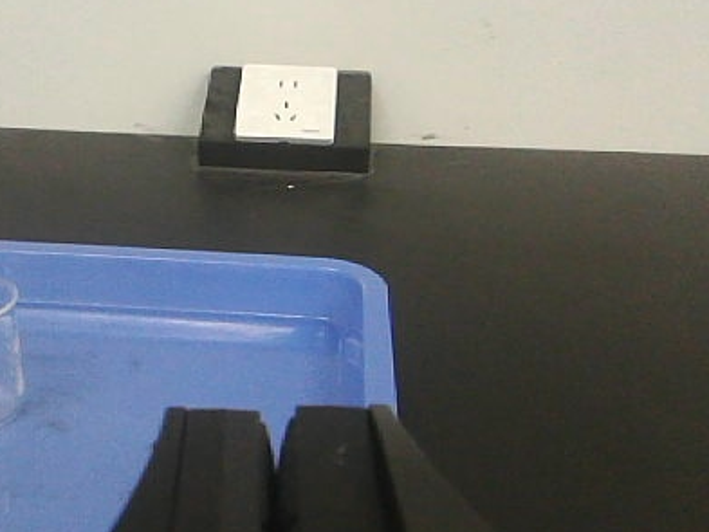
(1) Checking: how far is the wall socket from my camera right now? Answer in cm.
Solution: 77.6
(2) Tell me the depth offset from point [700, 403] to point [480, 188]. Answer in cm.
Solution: 27.0
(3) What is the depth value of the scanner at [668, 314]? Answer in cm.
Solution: Not visible
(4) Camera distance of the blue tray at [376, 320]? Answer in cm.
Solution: 47.5
